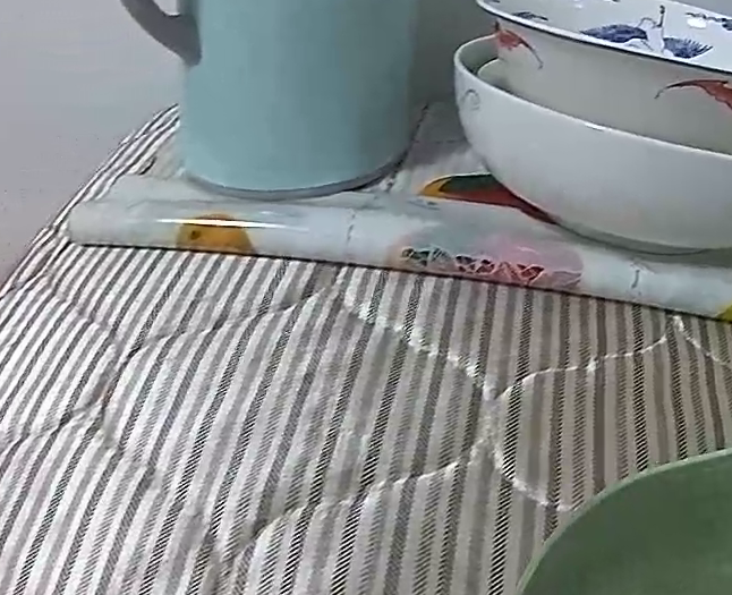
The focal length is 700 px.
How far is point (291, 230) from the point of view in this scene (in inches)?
12.20

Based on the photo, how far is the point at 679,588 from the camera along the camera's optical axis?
0.114 m

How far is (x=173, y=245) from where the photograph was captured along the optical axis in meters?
0.325

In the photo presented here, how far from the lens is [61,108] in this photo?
20.12 inches

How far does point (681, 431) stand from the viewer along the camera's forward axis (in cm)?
23.6

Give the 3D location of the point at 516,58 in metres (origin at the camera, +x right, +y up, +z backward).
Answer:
(0.060, 0.108, -0.293)

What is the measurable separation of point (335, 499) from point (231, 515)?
36 mm

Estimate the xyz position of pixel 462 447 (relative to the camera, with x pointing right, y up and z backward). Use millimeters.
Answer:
(33, -52, -236)

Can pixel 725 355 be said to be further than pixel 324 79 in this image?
No

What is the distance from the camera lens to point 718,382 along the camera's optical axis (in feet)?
0.839

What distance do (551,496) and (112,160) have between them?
1.090ft

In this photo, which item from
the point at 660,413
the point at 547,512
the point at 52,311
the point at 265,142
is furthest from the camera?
the point at 265,142

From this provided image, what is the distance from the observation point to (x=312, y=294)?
0.305 meters

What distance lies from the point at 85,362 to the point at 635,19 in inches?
13.52

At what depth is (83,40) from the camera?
1.558ft

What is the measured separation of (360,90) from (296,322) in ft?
0.411

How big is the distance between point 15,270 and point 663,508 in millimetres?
333

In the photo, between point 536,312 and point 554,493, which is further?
point 536,312

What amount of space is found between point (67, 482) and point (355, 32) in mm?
228

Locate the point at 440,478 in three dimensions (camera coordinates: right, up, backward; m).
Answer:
(0.024, -0.060, -0.226)

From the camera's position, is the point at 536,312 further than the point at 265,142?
No

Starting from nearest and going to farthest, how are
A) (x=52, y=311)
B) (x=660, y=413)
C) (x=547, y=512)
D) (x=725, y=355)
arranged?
(x=547, y=512) < (x=660, y=413) < (x=725, y=355) < (x=52, y=311)

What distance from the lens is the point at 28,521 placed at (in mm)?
221
